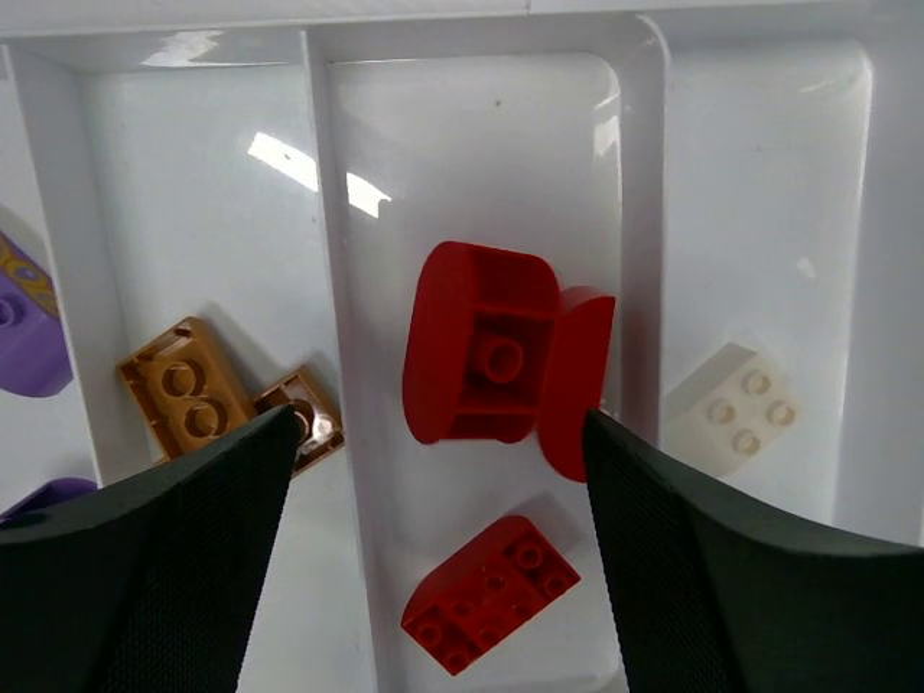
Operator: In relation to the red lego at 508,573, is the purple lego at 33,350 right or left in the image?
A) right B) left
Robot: B)
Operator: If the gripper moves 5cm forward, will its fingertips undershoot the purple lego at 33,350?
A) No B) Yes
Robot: A)
